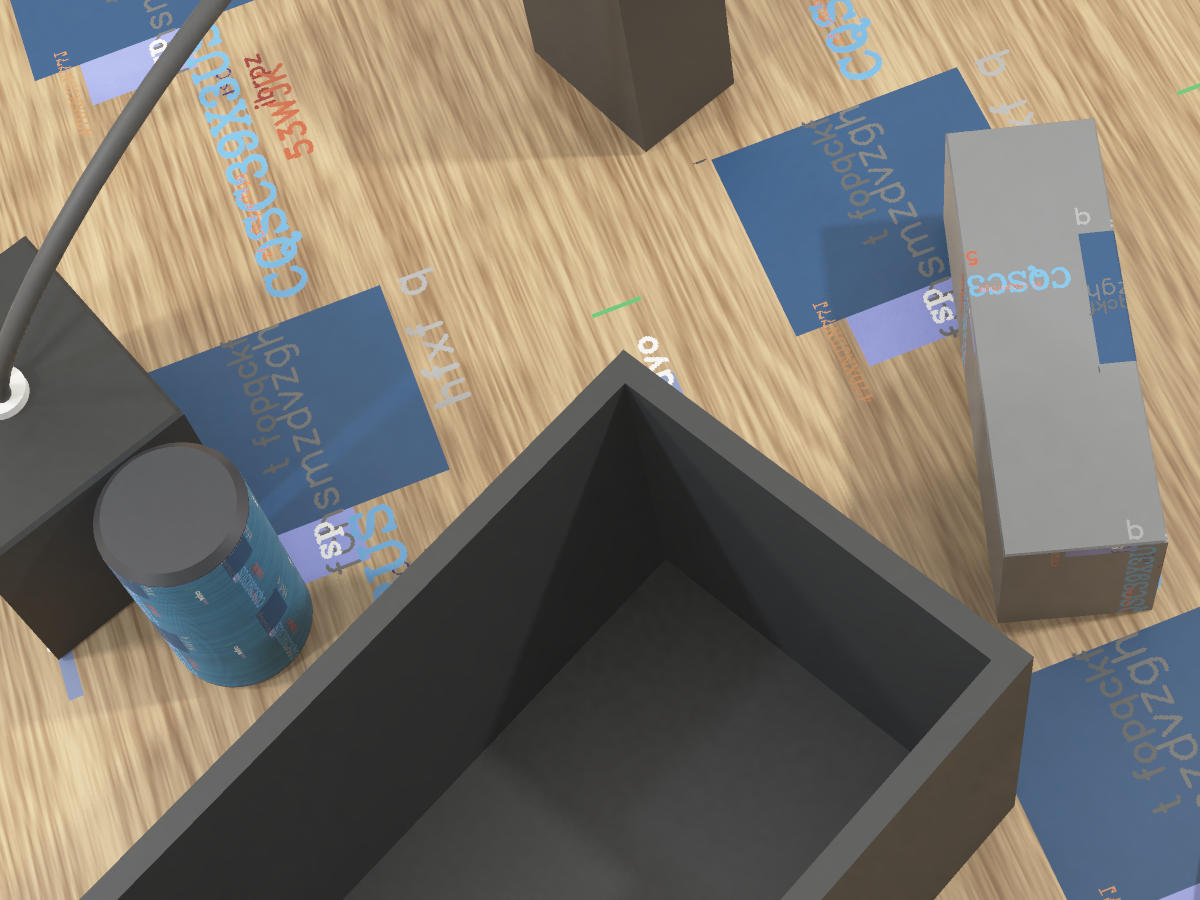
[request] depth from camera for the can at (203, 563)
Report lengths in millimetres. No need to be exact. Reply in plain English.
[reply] The estimated depth of the can at (203, 563) from the camera is 926 mm.
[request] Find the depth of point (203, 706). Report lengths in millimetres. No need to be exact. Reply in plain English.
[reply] The camera is separated from point (203, 706) by 1030 mm.
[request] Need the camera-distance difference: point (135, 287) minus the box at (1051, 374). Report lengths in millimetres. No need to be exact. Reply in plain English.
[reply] The camera's distance to point (135, 287) is greater than its distance to the box at (1051, 374) by 165 mm.
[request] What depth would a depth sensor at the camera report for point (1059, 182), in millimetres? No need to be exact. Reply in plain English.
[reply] As far as I can tell, point (1059, 182) is 1016 mm from the camera.
